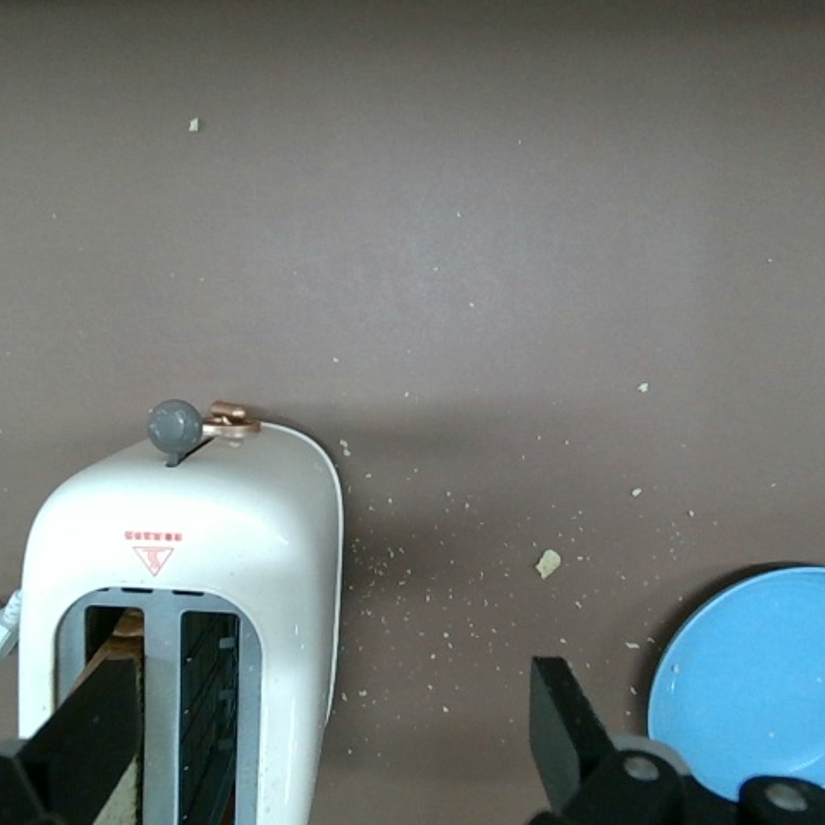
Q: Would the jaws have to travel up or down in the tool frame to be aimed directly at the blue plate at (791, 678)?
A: In the gripper frame, the vertical direction toward the blue plate at (791, 678) is down.
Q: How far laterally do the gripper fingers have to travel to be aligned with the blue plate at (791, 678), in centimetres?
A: The lateral shift required before the jaws line up with the blue plate at (791, 678) is 29.3 centimetres to the right.
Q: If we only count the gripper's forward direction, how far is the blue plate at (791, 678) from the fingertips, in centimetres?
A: The gripper's remaining advance to be level with the blue plate at (791, 678) is 27.8 centimetres.
